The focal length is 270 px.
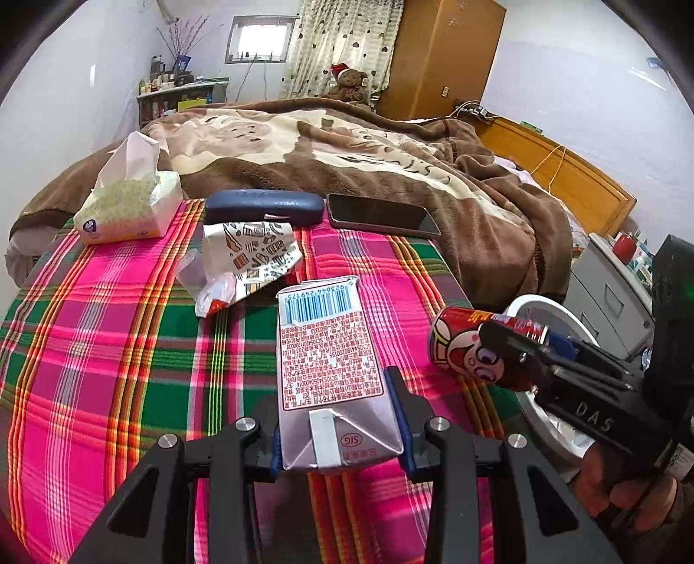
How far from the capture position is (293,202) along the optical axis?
0.951 ft

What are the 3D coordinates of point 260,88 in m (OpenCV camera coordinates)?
(-0.728, -1.882, 1.671)

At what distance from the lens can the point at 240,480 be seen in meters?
0.054

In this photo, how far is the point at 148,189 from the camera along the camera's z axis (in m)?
0.219

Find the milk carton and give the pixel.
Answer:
[331,368]

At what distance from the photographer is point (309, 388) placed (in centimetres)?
8.9

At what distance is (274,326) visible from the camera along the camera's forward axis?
20.1 centimetres

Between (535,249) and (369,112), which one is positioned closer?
(535,249)

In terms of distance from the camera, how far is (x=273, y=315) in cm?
20.8

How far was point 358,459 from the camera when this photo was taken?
0.239 feet

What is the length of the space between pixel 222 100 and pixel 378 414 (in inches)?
99.59

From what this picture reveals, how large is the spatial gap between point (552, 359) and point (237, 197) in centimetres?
32.6

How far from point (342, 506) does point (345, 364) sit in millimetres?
99

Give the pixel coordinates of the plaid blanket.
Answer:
(109, 346)

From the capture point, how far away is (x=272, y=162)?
1.520ft

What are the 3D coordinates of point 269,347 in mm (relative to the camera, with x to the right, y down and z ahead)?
(-55, 31, 188)

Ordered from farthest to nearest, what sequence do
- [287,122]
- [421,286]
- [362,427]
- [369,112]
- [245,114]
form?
[369,112] > [245,114] > [287,122] > [421,286] > [362,427]

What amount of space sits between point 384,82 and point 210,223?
2.393 meters

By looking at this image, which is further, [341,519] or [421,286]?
[421,286]
